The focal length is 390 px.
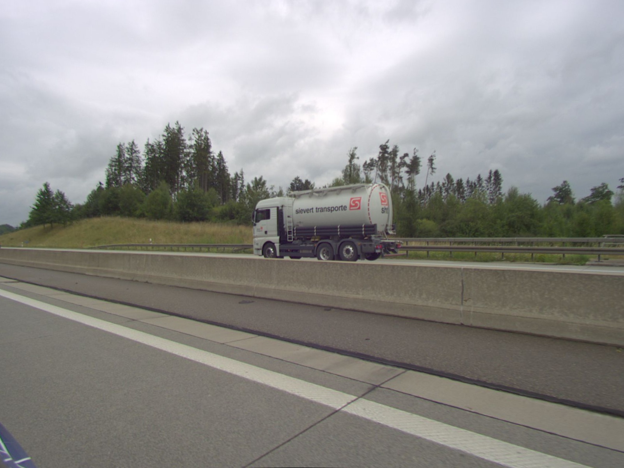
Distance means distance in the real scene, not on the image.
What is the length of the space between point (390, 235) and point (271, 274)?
33.1ft

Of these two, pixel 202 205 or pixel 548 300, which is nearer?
pixel 548 300

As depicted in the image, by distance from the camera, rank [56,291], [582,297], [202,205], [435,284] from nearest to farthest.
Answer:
[582,297] → [435,284] → [56,291] → [202,205]

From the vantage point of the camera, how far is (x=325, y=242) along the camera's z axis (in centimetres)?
2017

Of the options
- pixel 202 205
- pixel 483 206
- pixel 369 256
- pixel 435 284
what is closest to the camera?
pixel 435 284

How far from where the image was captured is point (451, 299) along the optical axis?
6.40 metres

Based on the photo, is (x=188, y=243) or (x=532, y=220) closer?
(x=532, y=220)

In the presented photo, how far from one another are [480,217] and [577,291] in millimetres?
36830

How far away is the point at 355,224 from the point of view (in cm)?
1852

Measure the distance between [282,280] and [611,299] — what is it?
5.76 m

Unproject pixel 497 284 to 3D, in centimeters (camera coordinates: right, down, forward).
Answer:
(280, 74, 597)

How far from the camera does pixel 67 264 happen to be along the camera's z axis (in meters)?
16.8

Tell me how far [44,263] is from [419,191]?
18.2 meters

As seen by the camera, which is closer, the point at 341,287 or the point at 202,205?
the point at 341,287

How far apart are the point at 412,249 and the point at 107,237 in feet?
197

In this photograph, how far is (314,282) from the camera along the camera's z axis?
8122mm

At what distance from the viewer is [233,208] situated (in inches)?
2558

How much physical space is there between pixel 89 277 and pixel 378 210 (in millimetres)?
12099

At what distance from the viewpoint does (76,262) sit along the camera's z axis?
1621 centimetres

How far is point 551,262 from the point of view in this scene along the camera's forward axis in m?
18.7

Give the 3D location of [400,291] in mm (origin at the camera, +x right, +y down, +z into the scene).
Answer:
(1560, 981, 6955)

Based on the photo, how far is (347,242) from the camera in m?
19.3

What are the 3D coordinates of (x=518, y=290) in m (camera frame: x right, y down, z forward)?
(3.01, 0.81, 5.79)
